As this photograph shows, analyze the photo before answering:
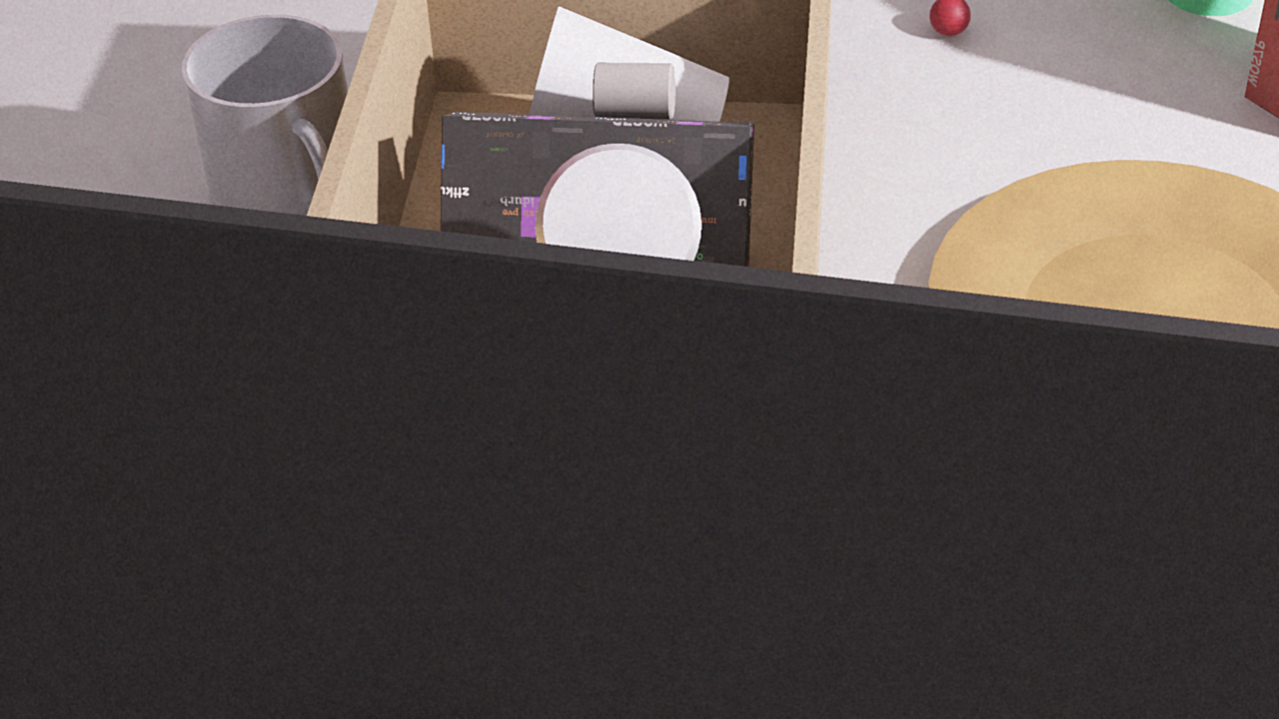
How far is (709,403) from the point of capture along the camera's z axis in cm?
50.9

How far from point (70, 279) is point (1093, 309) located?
0.247 meters

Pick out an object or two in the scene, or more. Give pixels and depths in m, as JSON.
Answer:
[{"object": "ball", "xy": [949, 17], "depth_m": 1.379}, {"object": "can", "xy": [621, 204], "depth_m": 1.092}]

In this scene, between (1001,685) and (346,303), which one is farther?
(1001,685)

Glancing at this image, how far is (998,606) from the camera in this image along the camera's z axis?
536mm

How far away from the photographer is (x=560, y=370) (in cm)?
51.2

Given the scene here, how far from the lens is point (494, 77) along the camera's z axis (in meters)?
1.352

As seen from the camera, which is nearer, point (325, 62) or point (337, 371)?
point (337, 371)

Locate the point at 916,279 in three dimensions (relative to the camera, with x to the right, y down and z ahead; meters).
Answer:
(0.159, -0.046, 1.223)

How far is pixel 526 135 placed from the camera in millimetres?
1170

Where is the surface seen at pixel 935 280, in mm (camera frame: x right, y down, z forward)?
(166, -45, 1195)

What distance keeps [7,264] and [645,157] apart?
595 millimetres

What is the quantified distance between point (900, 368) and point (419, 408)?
123mm

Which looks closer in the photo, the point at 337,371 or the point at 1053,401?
the point at 1053,401

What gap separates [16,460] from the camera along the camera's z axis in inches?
22.79

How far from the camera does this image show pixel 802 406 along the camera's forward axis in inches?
19.81

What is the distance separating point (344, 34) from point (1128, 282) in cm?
54.6

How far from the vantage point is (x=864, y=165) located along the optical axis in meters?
1.301
